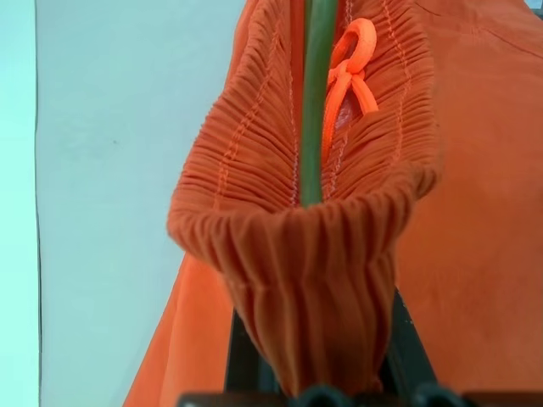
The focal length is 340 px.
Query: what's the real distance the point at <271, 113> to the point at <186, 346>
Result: Approx. 11.7 centimetres.
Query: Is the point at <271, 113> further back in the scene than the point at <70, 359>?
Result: No.
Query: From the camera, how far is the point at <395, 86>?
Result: Approx. 9.3 centimetres.
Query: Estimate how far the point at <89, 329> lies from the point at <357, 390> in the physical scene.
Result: Approx. 22.2 centimetres.
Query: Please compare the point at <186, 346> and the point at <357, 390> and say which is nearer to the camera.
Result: The point at <357, 390>.
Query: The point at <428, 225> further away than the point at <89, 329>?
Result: No.
